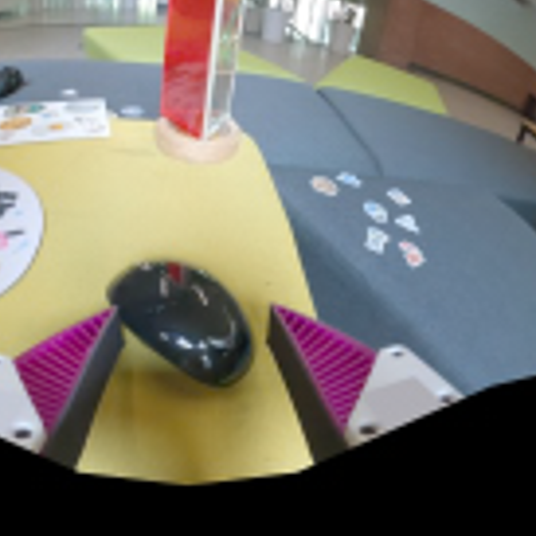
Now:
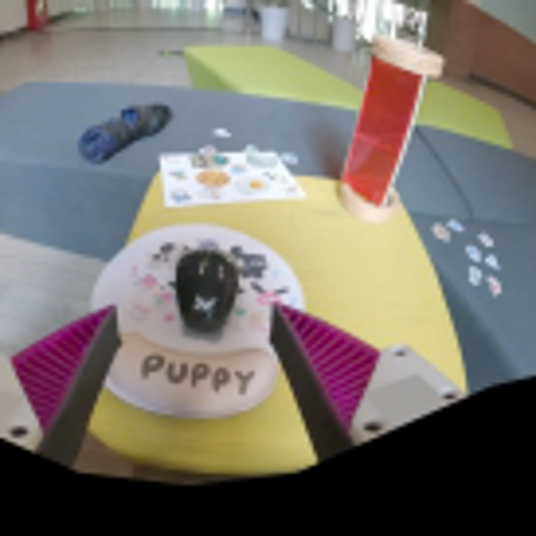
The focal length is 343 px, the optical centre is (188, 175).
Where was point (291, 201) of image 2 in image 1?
[89, 140]
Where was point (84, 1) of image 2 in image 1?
[19, 1]
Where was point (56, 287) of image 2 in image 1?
out of view
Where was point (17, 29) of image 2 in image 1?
out of view
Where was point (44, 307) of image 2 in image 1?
out of view
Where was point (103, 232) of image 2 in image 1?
out of view
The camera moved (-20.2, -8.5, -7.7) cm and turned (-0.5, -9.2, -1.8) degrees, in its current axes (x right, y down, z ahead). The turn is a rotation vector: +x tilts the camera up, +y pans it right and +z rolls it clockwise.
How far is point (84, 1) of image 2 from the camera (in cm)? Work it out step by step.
Match in image 1: (19, 1)
Lens distortion: too large to triangulate
Estimated depth ≈ 578.3 cm
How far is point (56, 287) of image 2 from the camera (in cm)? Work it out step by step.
Match in image 1: out of view, so can't triangulate
Estimated depth ≈ 83.8 cm
